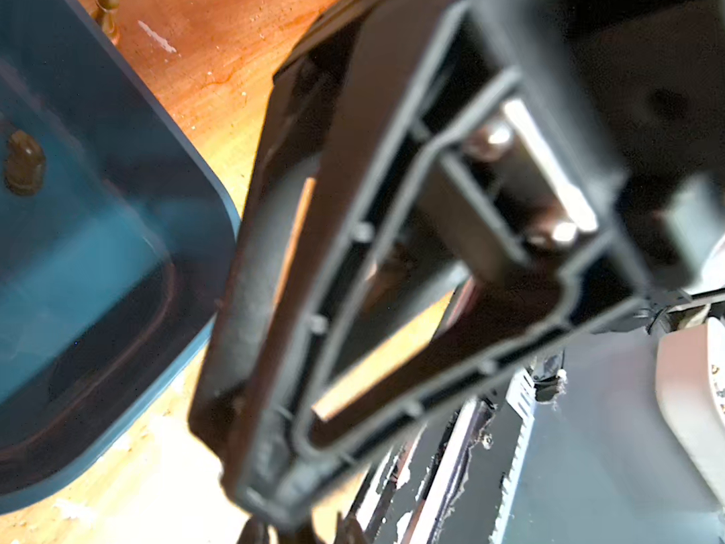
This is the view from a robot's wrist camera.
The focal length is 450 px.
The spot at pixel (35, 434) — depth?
Approximately 18.2 centimeters
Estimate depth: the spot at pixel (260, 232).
Approximately 8.6 centimeters
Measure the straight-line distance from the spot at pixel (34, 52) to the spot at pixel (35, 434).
Approximately 17.8 centimeters
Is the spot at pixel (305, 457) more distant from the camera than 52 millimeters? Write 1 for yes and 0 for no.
1
